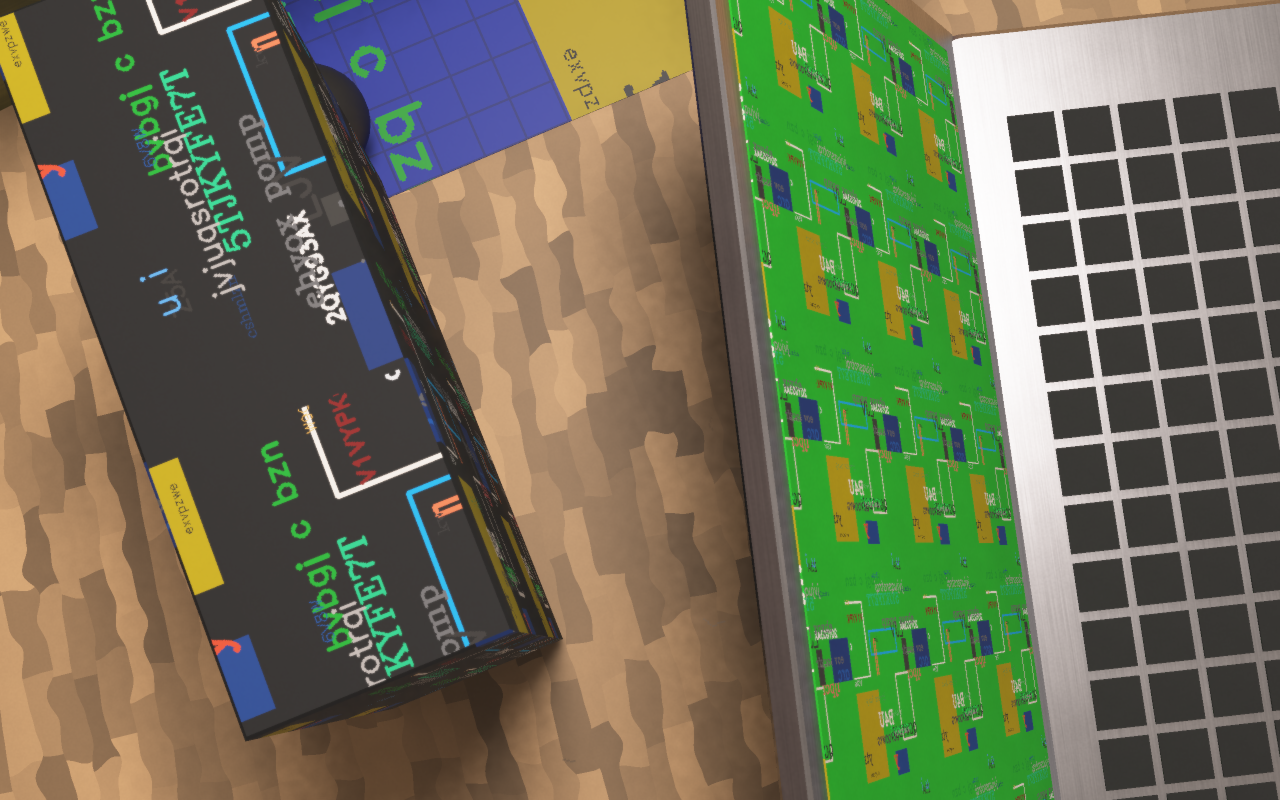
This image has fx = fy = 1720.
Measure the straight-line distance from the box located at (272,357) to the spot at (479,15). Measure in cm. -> about 26.5 cm
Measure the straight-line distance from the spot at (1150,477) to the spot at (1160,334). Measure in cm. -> about 4.8 cm
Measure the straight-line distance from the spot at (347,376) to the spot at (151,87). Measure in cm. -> about 7.8 cm
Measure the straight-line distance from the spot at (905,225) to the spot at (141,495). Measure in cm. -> about 26.9 cm
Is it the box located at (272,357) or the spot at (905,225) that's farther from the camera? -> the spot at (905,225)
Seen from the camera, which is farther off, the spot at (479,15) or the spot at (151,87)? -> the spot at (479,15)
